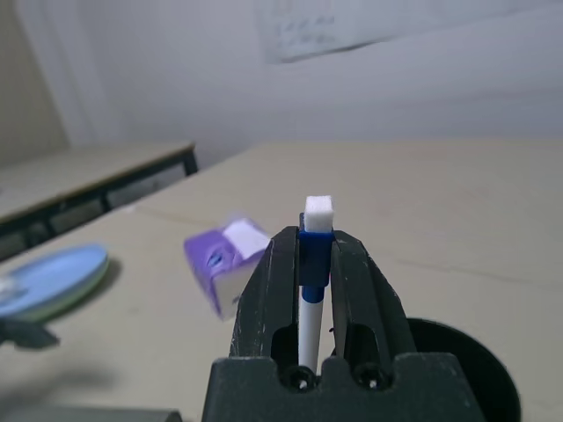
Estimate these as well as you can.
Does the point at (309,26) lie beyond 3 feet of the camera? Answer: Yes
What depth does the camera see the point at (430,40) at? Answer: 3.5 feet
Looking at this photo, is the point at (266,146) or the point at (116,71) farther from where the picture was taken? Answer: The point at (116,71)
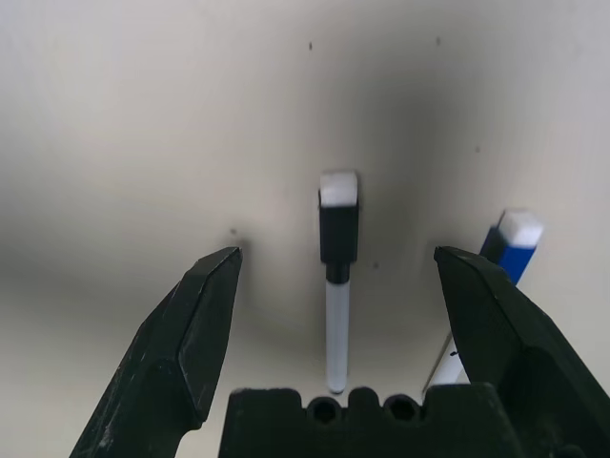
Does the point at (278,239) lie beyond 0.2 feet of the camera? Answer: Yes
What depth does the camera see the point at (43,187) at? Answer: 0.4 feet
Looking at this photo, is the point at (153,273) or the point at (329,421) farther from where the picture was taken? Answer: The point at (153,273)
